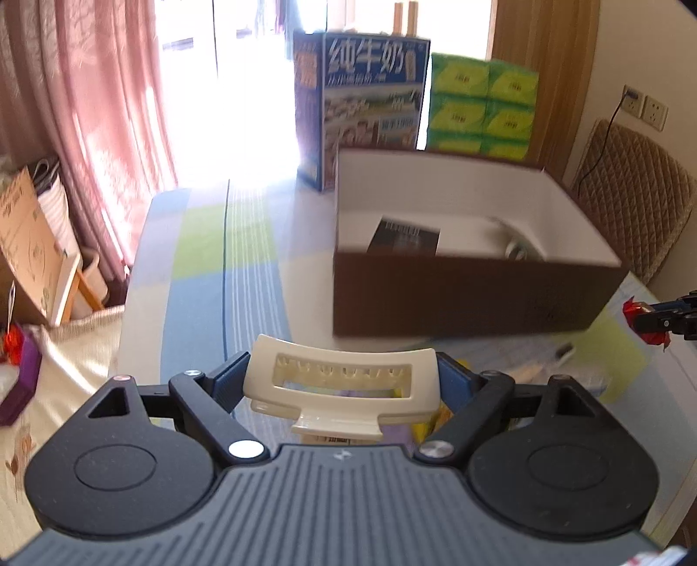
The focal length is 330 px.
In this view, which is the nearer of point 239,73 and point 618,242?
point 618,242

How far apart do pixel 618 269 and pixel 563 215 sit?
0.16 meters

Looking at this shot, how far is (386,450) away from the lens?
6.1cm

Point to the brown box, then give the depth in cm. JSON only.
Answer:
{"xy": [457, 296], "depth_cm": 28.1}

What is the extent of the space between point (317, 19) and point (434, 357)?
140.5 centimetres

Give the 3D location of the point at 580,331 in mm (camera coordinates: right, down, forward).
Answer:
(309, 66, 337)

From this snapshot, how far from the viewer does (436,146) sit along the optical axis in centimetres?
59.9

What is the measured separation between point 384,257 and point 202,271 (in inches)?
10.18

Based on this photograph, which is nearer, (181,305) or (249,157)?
(181,305)

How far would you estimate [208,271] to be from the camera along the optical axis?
39.4 centimetres

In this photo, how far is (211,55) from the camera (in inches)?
41.17

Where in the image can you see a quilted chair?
(632,196)

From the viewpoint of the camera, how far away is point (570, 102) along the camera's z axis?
2.312 ft

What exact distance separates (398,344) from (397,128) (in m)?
0.39

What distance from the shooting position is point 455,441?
2.48 inches

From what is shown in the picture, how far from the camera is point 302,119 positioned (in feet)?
1.60

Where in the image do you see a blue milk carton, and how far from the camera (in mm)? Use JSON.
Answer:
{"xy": [366, 109], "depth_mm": 469}

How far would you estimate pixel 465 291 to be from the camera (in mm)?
276

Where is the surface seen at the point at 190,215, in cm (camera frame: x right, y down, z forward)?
(-25.0, -10.6, 48.5)

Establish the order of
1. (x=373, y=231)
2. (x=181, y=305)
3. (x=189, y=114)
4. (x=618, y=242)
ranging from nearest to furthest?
(x=181, y=305) → (x=373, y=231) → (x=618, y=242) → (x=189, y=114)
